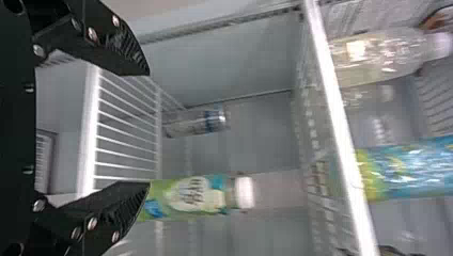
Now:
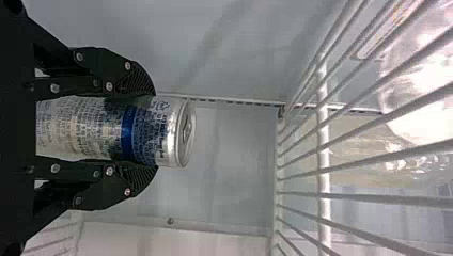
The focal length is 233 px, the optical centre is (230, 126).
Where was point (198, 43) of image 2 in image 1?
[239, 69]
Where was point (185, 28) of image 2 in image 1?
[232, 65]
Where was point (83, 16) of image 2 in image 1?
[188, 71]
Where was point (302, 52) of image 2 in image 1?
[290, 61]
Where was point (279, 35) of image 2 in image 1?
[276, 57]
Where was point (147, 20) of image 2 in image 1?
[216, 66]
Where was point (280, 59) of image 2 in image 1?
[280, 66]
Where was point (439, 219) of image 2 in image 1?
[410, 137]
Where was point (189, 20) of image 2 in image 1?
[234, 62]
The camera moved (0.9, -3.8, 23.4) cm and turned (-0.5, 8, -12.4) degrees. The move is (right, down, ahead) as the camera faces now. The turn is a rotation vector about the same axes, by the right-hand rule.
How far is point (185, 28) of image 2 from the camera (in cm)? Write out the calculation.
In image 1: (232, 65)
Lens distortion: small
Without the rotation = (232, 65) rotated by (0.5, -8, 12.4) degrees = (213, 61)
Disparity in y = 61 - 28 = 33 px
Pixels from centre = 61 - 126 = -65 px
Depth = (focal length * move down - pixels from centre * move ahead) / disparity = (233 * (-3.8) - (-65) * 23.4) / 33 = (-885.4 - (-1521)) / 33 = 635.6 / 33 = 19.3 cm
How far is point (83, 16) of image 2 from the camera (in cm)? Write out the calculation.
In image 1: (188, 71)
Lens distortion: small
Without the rotation = (188, 71) rotated by (0.5, -8, 12.4) degrees = (167, 55)
Disparity in x = 167 - 83 = 84 px
Pixels from centre = 167 - 230 = -63 px
Depth = (focal length * move right - pixels from centre * move ahead) / disparity = (233 * 0.9 - (-63) * 23.4) / 84 = (209.7 - (-1474.2)) / 84 = 1683.9 / 84 = 20.0 cm
